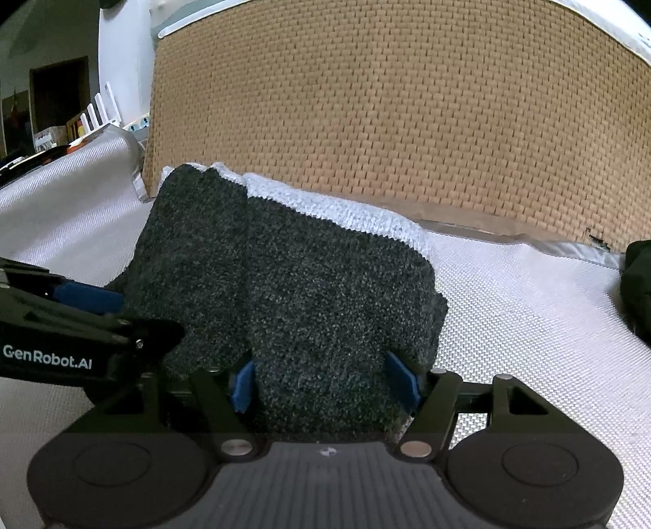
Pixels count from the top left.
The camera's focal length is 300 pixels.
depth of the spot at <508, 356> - 21.5 cm
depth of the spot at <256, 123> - 48.5 cm
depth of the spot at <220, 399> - 7.5 cm
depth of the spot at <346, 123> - 43.1 cm
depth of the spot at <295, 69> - 41.7 cm
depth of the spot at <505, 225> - 37.5 cm
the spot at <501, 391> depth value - 7.4 cm
